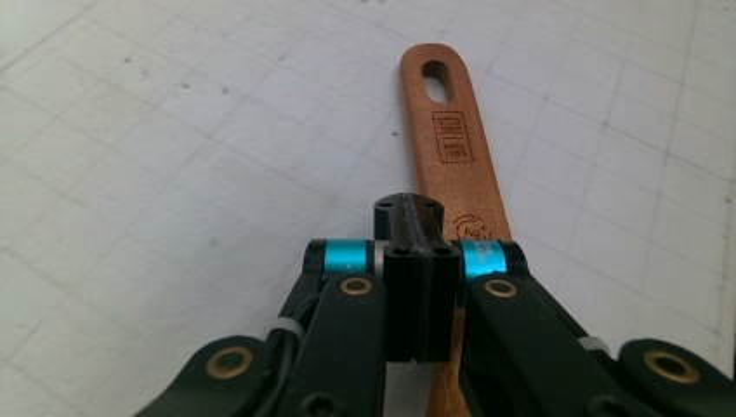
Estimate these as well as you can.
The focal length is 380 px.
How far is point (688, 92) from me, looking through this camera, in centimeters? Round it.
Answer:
about 15 centimeters
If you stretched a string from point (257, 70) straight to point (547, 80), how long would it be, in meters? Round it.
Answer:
about 0.11 meters
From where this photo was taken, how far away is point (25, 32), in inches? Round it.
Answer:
about 6 inches
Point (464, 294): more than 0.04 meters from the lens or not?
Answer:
yes
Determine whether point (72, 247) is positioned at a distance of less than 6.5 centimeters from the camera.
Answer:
no
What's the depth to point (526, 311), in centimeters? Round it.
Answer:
about 6 centimeters
